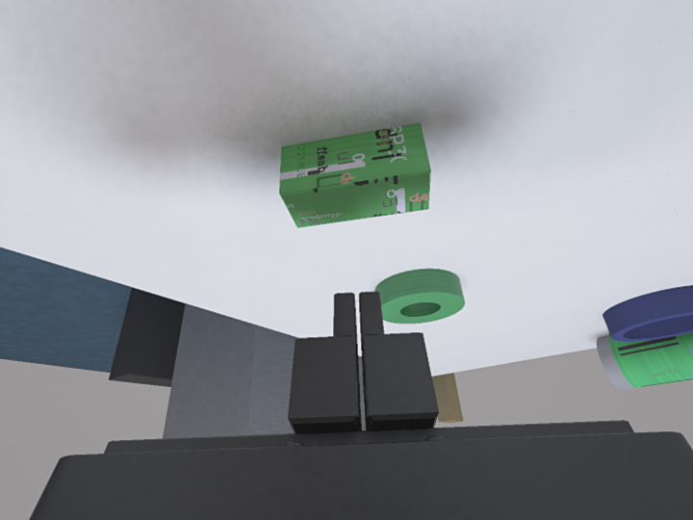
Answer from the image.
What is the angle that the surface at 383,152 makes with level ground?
roughly 90 deg

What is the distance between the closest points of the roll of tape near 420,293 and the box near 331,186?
roughly 0.110 m

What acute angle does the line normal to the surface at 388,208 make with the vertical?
roughly 0 deg

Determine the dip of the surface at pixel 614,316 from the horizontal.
roughly 90 deg

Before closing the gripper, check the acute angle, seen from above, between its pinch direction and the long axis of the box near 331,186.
roughly 7 deg

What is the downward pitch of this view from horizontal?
roughly 29 deg

